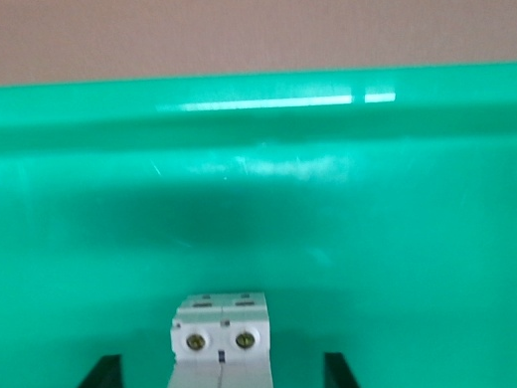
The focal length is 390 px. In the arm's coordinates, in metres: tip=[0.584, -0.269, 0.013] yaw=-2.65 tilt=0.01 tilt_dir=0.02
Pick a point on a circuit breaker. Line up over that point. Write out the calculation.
Circuit breaker: pixel (219, 376)
Going straight down, the gripper lands at: (222, 364)
Gap right in the image ≈ 0.001 m
Gap up in the image ≈ 0.011 m, ignoring height (the point only appears below the landing spot because of the viewpoint)
Image right, in the arm's axes = (cos(yaw), sin(yaw)) = (cos(-2.65), sin(-2.65)) = (-0.882, -0.472)
Image up, in the arm's axes = (-sin(yaw), cos(yaw)) = (0.472, -0.882)
Move = gap right × image right + gap up × image up = 0.001 × (-0.882, -0.472) + 0.011 × (0.472, -0.882) = (0.004, -0.010) m
Target = tip + move = (0.584, -0.269) + (0.004, -0.010) = (0.588, -0.279) m
Length of the move = √(0.004² + (-0.010)²) = 0.011 m
Lined up before moving (within 0.02 m)? 0.011 < 0.02, so yes
